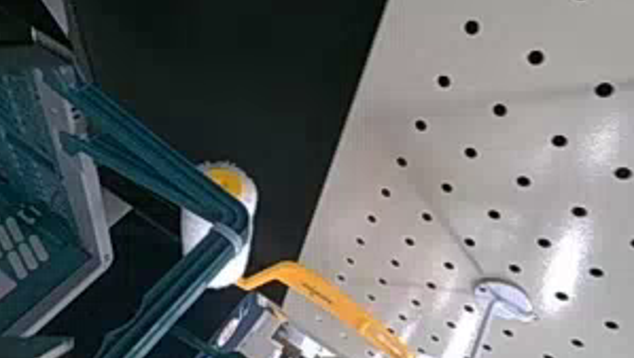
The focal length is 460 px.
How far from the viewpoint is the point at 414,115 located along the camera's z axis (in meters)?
0.245

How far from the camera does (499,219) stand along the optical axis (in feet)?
0.843

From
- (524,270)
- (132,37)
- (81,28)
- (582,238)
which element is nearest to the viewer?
(582,238)

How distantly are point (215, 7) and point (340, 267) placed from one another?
211 mm

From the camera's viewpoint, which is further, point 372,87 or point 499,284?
point 499,284

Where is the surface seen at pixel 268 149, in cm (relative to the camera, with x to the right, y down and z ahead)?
(-3.7, -2.2, 34.5)

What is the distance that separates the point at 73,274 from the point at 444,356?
0.291 meters

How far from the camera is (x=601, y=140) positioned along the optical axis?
204 mm

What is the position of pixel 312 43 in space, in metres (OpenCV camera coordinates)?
(-0.003, -0.077, 0.267)

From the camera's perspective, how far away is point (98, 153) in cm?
22.8

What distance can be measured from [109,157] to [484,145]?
0.187m

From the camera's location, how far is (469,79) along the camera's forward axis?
21.8cm

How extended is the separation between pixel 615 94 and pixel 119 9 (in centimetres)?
31.2

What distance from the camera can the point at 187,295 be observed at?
0.175 metres

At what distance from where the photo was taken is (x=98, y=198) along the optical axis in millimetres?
279

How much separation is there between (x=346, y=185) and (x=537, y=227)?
4.46 inches

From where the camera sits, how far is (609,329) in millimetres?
263

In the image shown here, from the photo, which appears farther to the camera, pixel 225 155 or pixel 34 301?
pixel 225 155

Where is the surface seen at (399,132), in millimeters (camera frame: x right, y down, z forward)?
(44, -25, 257)

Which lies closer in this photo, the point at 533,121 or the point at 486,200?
the point at 533,121

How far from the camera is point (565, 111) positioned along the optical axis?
0.205m

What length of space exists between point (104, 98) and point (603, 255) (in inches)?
9.99

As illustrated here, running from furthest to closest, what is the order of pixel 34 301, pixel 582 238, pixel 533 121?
1. pixel 34 301
2. pixel 582 238
3. pixel 533 121
